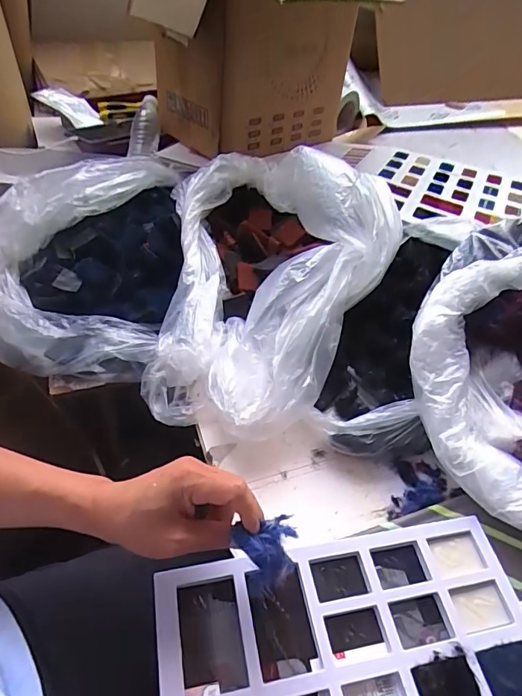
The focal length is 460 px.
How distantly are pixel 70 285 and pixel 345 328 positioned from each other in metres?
0.442

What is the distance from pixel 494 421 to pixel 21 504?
531 mm

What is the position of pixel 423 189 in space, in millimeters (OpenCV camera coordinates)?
(339, -330, 959)

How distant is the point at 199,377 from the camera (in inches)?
25.01

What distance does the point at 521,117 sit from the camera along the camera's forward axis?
1418 millimetres

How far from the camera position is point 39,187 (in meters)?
0.835

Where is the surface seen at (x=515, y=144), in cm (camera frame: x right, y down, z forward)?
(75.6, -60.5, 136.9)

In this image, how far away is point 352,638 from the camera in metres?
0.428

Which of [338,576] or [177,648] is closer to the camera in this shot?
[177,648]

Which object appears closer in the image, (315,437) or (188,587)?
(188,587)

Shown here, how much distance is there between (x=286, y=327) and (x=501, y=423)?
29.8 centimetres

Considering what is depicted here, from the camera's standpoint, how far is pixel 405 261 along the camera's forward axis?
779mm

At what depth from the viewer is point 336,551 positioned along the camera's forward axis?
1.538 feet

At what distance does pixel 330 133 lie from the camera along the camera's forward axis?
3.886 feet

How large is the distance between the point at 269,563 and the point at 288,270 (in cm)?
38.3

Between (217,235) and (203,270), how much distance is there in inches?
7.02

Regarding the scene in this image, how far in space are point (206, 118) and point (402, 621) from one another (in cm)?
99.6

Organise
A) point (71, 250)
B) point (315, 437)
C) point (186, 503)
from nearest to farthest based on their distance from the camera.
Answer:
point (186, 503), point (315, 437), point (71, 250)

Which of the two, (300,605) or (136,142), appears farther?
(136,142)

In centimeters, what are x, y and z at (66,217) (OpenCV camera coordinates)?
(-34.7, -23.2, 82.4)

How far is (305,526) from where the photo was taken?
0.540m

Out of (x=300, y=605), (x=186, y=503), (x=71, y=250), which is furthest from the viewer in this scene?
(x=71, y=250)

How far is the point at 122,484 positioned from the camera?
1.317ft
